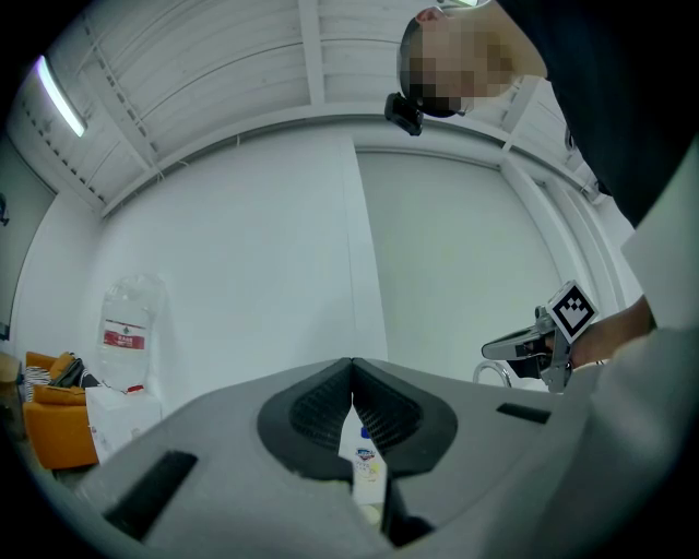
Camera-to-point <255, 205> range?
Answer:
0.75 m
Tell me the distance from the viewpoint to point <368, 237>.
Answer:
0.65 m
Point <232, 179> — depth?
Answer:
0.87 m
point <368, 352> or point <488, 333> nearer to camera
Answer:
Point <368, 352>
Point <442, 321> — depth?
Answer:
0.68 m
